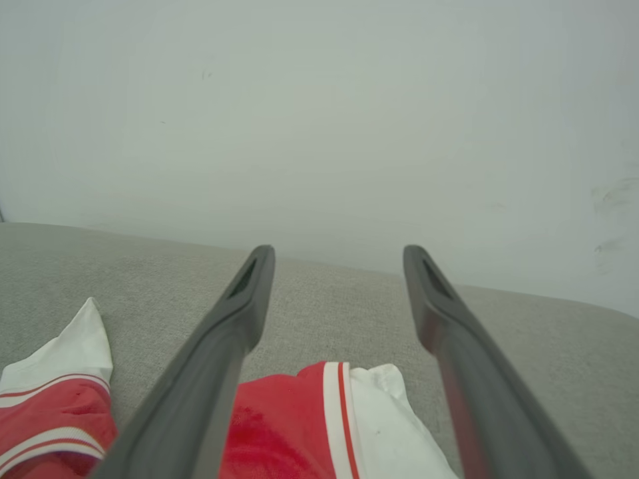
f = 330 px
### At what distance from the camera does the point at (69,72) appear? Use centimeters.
about 65.0 cm

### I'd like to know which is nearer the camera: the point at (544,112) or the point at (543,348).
the point at (543,348)

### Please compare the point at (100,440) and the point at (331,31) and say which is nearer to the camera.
the point at (100,440)

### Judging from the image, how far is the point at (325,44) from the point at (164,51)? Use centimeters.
about 30.1 cm

